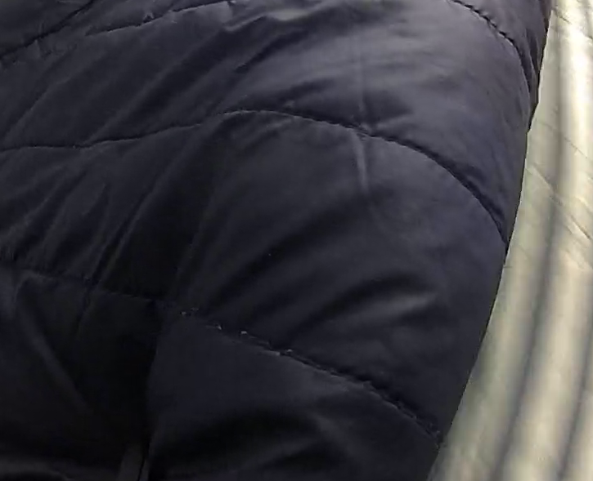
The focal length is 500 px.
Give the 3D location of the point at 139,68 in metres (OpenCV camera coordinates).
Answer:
(-0.046, -0.055, 0.145)

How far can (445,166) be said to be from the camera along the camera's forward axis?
9.3 cm

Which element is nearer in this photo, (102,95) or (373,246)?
(373,246)

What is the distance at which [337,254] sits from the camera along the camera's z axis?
85mm

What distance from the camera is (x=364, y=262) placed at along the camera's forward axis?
0.08 metres

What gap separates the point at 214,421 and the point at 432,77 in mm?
83

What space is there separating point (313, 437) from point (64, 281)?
3.44 inches

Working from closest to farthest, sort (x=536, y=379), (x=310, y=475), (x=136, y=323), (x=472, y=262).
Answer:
(x=310, y=475), (x=472, y=262), (x=136, y=323), (x=536, y=379)

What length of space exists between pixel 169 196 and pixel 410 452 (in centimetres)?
7.7

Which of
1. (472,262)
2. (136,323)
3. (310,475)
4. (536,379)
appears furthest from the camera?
(536,379)

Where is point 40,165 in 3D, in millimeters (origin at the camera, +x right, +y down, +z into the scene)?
(-81, -27, 147)

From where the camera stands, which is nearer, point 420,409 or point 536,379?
point 420,409

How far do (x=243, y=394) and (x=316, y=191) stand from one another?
0.04 meters

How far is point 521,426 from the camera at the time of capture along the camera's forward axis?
141mm

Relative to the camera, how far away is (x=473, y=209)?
92 mm

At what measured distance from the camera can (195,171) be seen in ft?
0.37

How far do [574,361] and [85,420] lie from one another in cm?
15.7

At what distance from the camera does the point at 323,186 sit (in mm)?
91

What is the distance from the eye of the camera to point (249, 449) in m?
0.07

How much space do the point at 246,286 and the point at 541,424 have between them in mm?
113

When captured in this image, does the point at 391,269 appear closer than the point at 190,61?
Yes

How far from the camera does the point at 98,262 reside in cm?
12.2

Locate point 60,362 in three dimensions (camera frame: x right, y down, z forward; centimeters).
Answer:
(-6.2, 3.2, 12.1)
